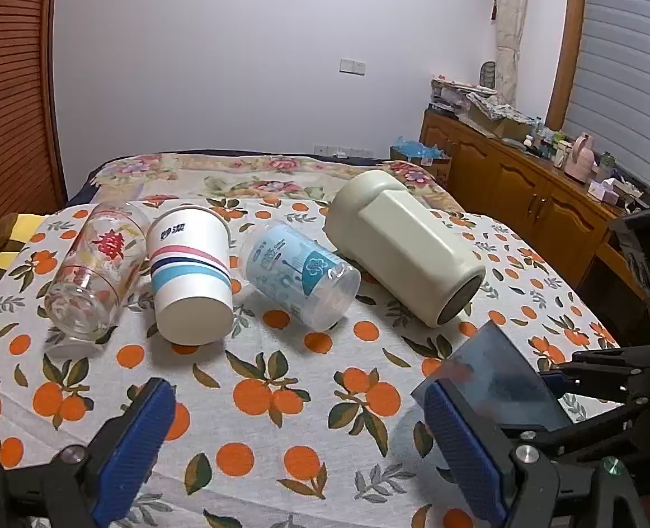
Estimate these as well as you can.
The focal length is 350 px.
line length the surface at 480,479 to the surface at 579,255 ... 151.8cm
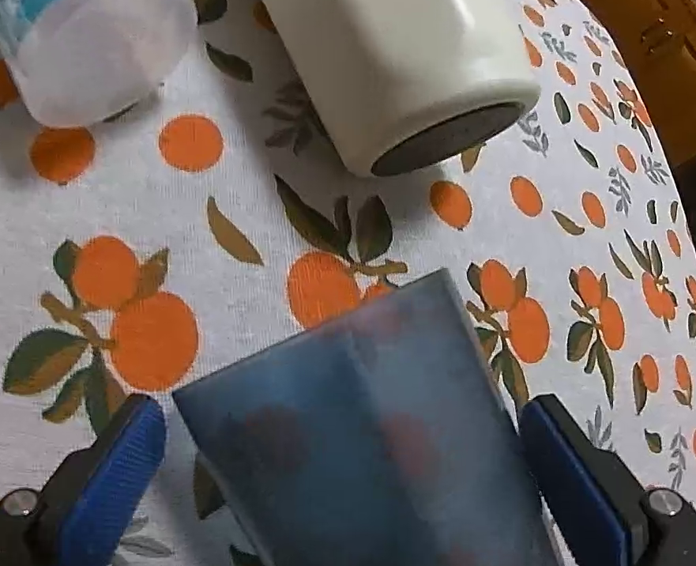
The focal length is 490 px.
line length the surface at 367,164 to the surface at 86,174 ... 8.4cm
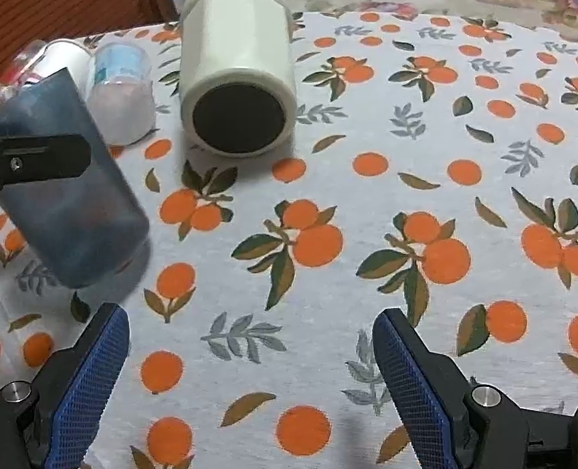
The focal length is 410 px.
line length the surface at 453,94 to the surface at 232,430 ... 25.3cm
